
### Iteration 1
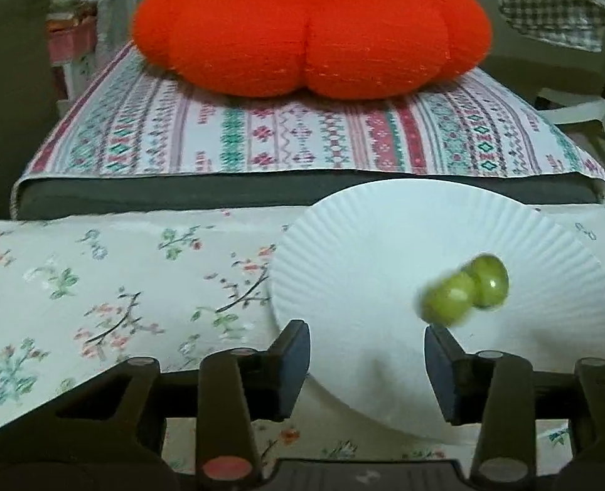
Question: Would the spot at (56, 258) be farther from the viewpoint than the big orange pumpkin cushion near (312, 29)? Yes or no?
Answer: no

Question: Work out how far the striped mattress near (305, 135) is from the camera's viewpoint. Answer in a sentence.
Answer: The camera is 37.6 cm from the striped mattress near (305, 135).

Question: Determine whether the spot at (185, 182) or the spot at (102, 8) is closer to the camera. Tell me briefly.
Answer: The spot at (185, 182), by the look of it.

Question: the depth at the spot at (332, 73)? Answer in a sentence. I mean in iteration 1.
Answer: The camera is 34.9 cm from the spot at (332, 73).

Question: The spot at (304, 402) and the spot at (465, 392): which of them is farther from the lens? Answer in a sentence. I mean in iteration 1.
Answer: My answer is the spot at (304, 402).


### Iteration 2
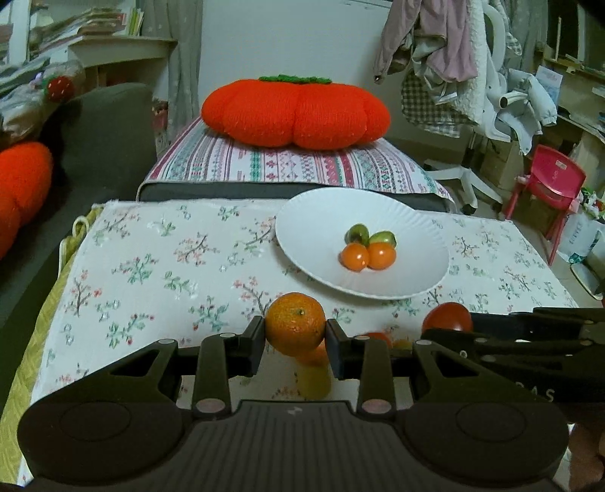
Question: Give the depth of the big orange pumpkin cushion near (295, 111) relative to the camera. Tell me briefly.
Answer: Depth: 39.8 cm.

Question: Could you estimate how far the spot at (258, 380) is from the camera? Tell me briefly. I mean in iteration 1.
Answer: Maybe 10.6 cm.


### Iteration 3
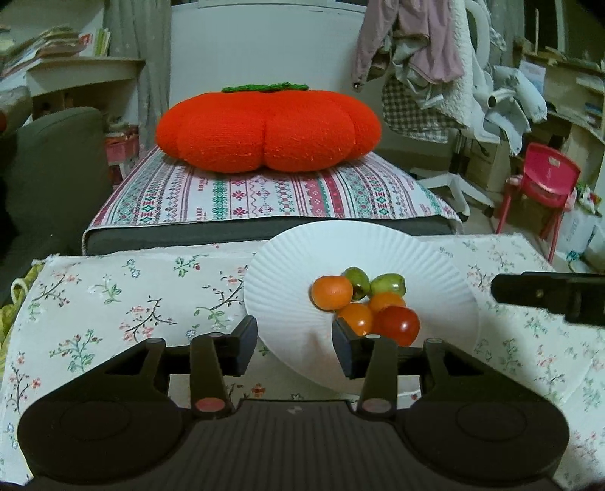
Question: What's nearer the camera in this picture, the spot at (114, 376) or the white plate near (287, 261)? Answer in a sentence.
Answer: The spot at (114, 376) sits closer.

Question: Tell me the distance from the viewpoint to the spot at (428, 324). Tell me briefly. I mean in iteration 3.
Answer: Depth: 23.3 cm.

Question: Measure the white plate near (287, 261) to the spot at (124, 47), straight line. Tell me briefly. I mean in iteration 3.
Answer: About 180.0 cm.

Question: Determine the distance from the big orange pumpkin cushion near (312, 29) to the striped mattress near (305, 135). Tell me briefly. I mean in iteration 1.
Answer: About 8.7 cm apart.

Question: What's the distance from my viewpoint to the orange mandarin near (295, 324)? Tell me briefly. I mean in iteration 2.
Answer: Roughly 14.3 cm.

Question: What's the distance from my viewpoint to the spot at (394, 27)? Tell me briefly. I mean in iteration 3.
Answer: Close to 74.4 cm.

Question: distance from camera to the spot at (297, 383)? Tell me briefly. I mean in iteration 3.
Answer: Estimated at 20.0 cm.

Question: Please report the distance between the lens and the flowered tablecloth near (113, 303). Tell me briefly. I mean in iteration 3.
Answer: Around 23.7 cm.

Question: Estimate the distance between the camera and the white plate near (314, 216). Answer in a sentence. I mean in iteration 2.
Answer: It's roughly 36.8 cm from the lens.

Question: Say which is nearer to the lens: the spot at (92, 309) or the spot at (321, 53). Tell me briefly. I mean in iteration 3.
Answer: the spot at (92, 309)

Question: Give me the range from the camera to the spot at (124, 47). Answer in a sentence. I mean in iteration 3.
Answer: The depth is 108.1 cm.

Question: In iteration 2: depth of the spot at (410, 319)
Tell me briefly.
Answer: Close to 27.7 cm.

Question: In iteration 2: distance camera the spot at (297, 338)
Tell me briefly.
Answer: About 14.2 cm from the camera.

